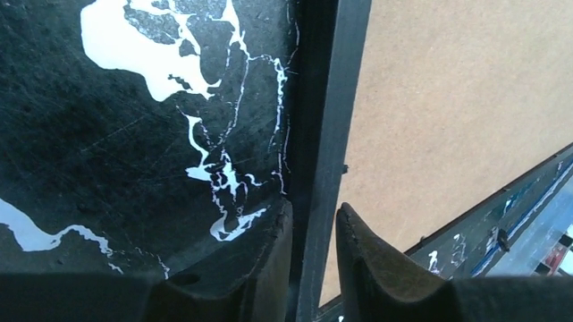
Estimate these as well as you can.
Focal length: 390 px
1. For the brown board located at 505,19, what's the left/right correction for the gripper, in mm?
It comes to 100 mm to the right.
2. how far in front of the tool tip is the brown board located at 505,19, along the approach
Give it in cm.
Roughly 10.3 cm ahead of the tips.
